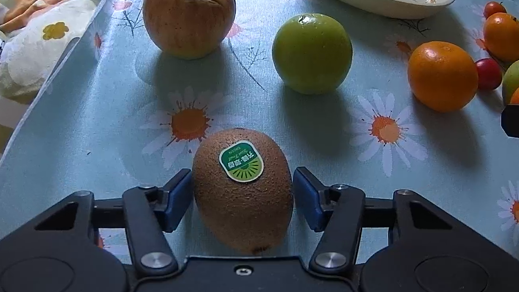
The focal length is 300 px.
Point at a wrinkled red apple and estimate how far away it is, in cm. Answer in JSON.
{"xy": [189, 14], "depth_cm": 18.9}
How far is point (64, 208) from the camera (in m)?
0.083
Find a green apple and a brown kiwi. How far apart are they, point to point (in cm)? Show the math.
Green apple: at (312, 54), depth ≈ 17.8 cm
Brown kiwi: at (244, 190), depth ≈ 12.2 cm
Gap across the image ≈ 8.1 cm
Depth gap = 17.8 - 12.2 = 5.6 cm
Total distance = sqrt(gap across the image^2 + depth gap^2) = sqrt(8.1^2 + 5.6^2) = 9.8 cm
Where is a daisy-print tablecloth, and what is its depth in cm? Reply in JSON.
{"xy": [98, 111], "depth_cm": 20.0}
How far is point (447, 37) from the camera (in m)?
0.254
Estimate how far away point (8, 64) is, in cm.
51.0
